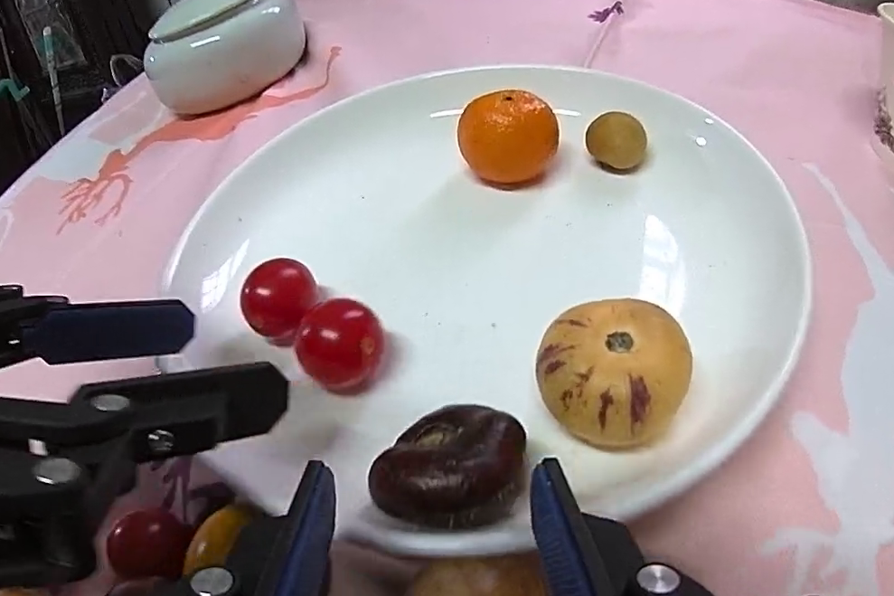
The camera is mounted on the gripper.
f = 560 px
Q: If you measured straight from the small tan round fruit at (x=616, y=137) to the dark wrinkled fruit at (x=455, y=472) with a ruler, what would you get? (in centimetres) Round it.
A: 18
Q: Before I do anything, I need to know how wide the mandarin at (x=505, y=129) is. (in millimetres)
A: 46
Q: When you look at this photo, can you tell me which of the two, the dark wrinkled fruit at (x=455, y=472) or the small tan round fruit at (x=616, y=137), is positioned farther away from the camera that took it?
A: small tan round fruit
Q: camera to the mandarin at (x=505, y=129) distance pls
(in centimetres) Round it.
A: 23
